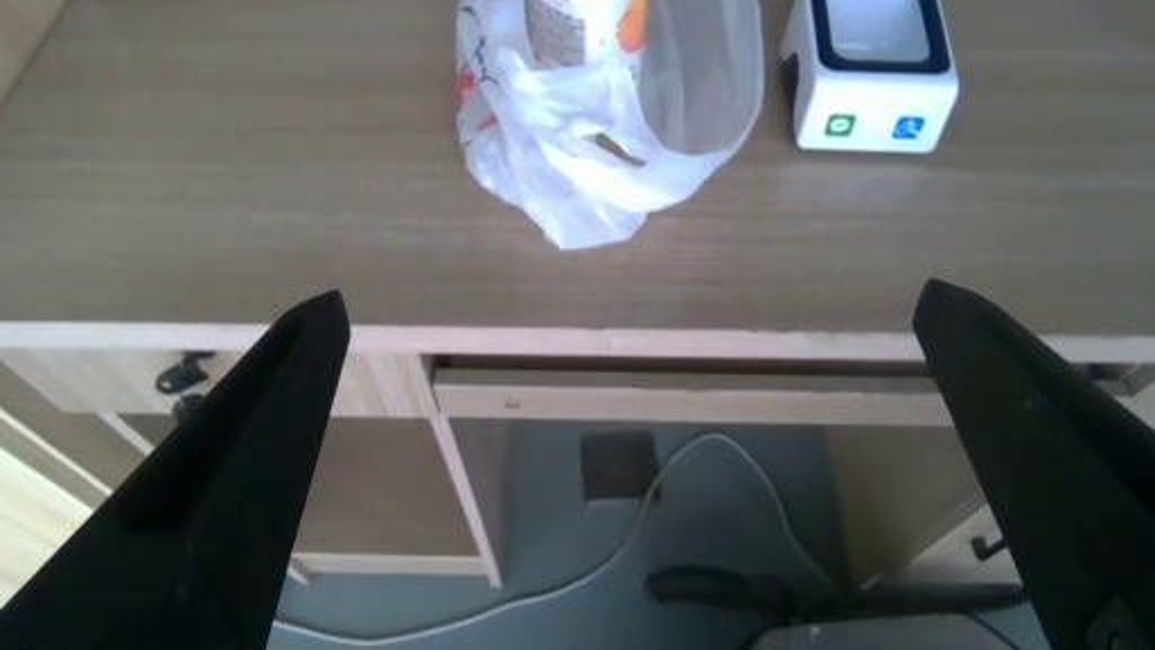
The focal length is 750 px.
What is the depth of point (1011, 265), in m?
0.47
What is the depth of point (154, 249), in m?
0.47
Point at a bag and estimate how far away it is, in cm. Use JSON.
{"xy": [538, 111], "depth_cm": 36.6}
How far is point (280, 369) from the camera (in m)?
0.10
